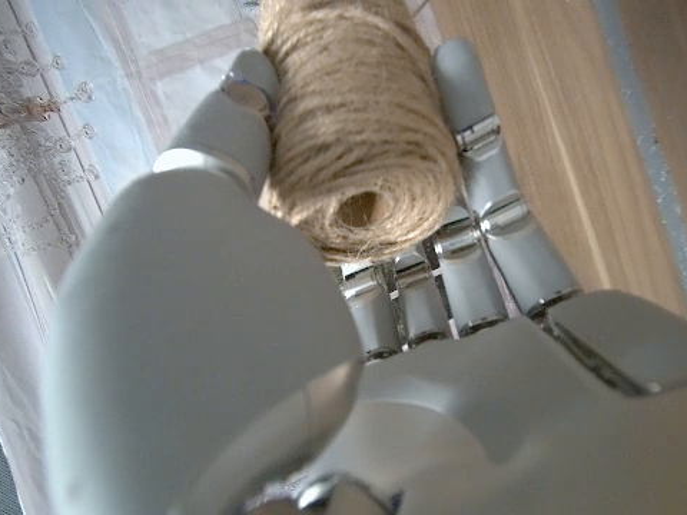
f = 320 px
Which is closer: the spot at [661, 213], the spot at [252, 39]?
the spot at [661, 213]
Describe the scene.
A grey robotic hand with metallic joints holds a roll of brown twine. Below it are a pale, patterned covering on the left and a wood-grain surface on the right.
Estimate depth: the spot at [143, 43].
around 507 millimetres
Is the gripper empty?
No, it's holding something.
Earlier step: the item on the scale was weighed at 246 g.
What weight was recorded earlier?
246 g.
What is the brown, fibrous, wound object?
A roll of twine.
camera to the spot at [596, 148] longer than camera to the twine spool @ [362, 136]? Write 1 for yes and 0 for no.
1
